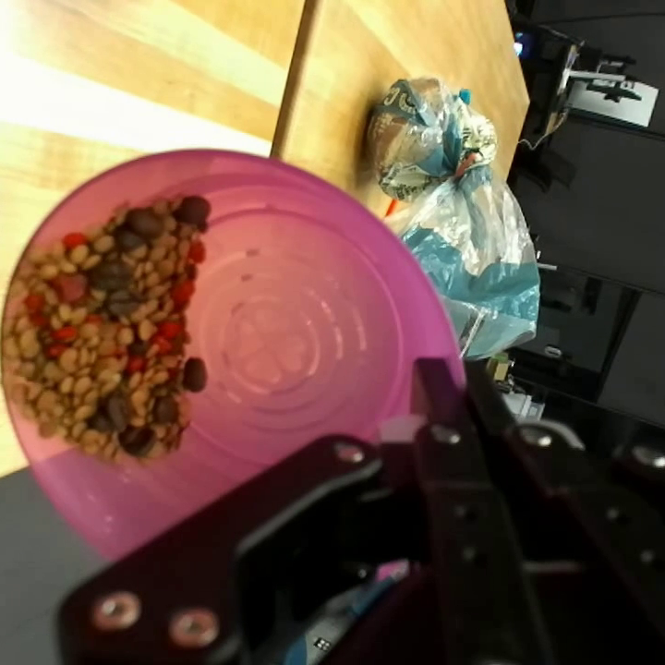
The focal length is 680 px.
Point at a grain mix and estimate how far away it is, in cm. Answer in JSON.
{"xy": [102, 372], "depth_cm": 17.6}
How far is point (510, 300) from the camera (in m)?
0.583
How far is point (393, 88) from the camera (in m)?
0.667
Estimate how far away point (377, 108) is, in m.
0.672
